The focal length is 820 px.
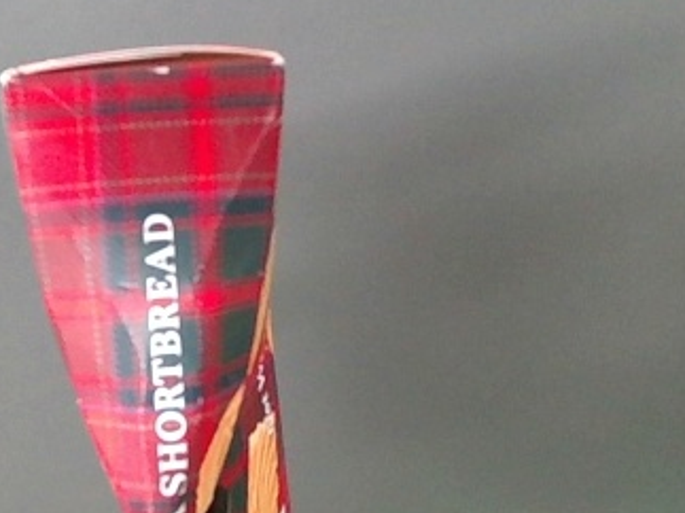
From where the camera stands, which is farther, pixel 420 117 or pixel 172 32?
pixel 420 117

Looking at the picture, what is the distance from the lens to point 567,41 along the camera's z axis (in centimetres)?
57.9

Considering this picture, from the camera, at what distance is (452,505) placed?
0.688 meters

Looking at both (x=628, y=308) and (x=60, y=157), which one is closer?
(x=60, y=157)

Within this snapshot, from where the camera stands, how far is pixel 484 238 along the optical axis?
0.617m

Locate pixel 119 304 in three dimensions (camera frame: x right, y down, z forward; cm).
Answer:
(-3.2, 0.7, 11.5)

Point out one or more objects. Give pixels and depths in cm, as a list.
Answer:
- red cookie box [162, 291]: 11.6 cm

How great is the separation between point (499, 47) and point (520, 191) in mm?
104

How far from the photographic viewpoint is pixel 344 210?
0.595 meters

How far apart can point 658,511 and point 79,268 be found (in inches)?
27.62

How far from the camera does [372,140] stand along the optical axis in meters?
0.582

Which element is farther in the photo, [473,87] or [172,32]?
[473,87]

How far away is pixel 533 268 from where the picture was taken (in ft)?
2.065

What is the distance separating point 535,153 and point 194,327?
515 millimetres

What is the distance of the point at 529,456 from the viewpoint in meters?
0.682

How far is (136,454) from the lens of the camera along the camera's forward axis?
11.9 cm

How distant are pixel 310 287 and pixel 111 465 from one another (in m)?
0.491

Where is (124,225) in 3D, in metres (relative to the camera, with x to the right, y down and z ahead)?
(-0.031, -0.004, 0.114)
